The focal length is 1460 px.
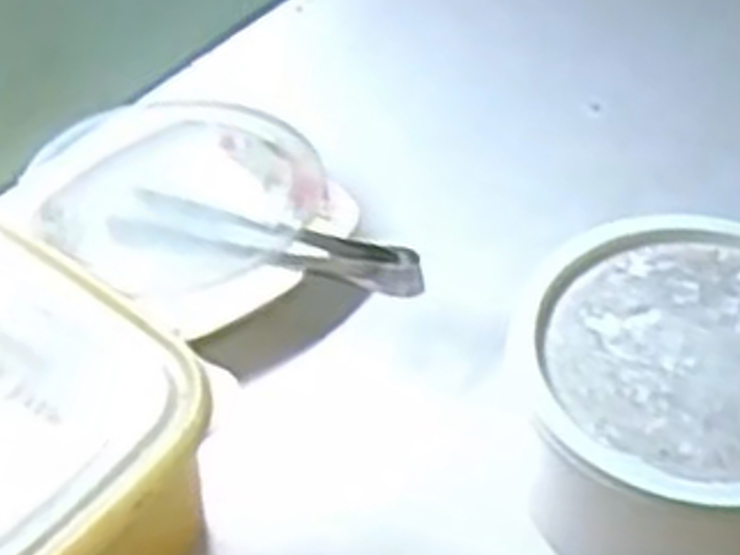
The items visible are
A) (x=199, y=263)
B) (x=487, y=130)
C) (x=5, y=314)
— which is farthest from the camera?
(x=487, y=130)

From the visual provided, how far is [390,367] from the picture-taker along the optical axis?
2.489ft

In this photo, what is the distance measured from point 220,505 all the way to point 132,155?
0.235m

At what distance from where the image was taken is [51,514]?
0.581m

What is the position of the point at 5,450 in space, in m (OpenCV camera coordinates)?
(-0.151, 0.072, 0.607)

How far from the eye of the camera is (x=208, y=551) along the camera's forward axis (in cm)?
68.7

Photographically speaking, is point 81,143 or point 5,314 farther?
point 81,143

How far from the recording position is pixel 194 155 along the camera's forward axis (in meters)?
0.840

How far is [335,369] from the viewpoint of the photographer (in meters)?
0.744

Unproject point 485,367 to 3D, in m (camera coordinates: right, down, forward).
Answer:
(0.059, 0.046, 0.749)

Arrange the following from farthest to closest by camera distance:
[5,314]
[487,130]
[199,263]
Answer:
[487,130], [199,263], [5,314]

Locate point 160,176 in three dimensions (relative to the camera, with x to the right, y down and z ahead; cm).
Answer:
(-11.9, -5.8, 83.1)

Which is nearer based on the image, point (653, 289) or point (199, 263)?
point (653, 289)

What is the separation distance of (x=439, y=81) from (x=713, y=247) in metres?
0.332

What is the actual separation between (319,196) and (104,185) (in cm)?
12.1

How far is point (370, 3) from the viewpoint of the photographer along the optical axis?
99.9cm

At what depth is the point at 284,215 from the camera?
2.702 ft

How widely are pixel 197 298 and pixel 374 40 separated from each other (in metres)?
0.291

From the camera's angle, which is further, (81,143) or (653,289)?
(81,143)

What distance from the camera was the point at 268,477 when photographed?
2.308 feet

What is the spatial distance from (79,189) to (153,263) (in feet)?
0.225

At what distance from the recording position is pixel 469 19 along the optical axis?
3.313ft

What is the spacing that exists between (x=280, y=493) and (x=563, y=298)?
0.165m
